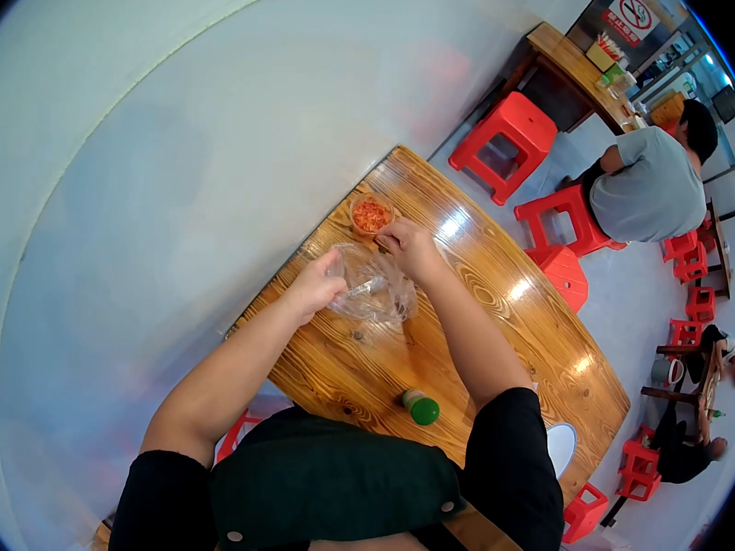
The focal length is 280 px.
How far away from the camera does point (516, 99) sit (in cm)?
102.4

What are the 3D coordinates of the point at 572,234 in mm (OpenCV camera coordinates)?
(1262, -256, 1391)

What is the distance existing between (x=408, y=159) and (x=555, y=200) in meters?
1.098

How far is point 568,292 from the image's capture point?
979 millimetres

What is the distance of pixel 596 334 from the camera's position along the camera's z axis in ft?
5.103

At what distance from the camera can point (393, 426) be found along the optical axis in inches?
20.16

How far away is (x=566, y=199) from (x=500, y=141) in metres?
0.616

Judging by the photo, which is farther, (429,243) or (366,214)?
(366,214)

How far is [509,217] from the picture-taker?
4.762ft

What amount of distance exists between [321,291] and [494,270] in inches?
15.78

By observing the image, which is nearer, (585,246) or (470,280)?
(470,280)

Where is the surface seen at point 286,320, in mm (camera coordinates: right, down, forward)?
(-103, 58, 347)

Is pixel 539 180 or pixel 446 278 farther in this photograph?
pixel 539 180

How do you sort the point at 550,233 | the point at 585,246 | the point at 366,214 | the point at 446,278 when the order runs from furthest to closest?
1. the point at 550,233
2. the point at 585,246
3. the point at 366,214
4. the point at 446,278

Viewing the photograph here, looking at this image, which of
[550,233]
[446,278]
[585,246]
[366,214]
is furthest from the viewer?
[550,233]

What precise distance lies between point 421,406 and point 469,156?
1296mm

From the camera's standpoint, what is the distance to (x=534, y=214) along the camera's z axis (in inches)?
51.77

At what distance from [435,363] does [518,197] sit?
133.0 cm

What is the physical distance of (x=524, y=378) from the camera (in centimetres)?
31.0

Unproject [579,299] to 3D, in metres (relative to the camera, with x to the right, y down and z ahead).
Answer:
(0.947, 0.101, 0.990)

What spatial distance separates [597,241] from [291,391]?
1.358m

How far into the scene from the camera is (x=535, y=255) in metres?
1.261

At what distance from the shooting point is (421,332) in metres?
0.544
